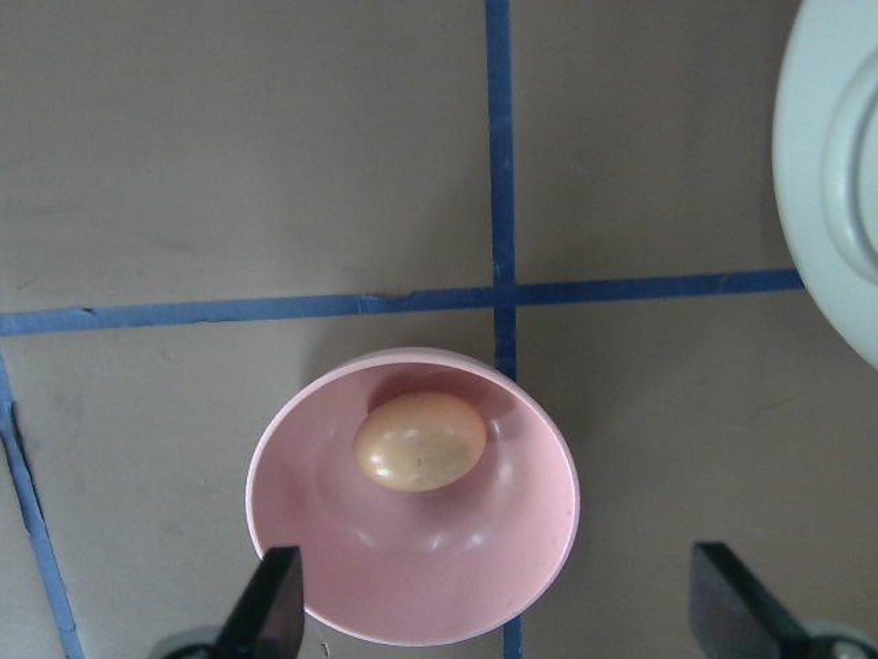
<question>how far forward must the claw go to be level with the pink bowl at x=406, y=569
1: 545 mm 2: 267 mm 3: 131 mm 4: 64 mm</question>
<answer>3</answer>
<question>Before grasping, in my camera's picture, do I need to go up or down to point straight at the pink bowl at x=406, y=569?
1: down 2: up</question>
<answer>1</answer>
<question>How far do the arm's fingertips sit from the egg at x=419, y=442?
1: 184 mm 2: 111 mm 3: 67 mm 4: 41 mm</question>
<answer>2</answer>
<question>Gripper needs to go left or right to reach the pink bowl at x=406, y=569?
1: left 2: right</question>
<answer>1</answer>
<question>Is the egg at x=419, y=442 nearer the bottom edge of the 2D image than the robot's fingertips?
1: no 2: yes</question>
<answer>1</answer>
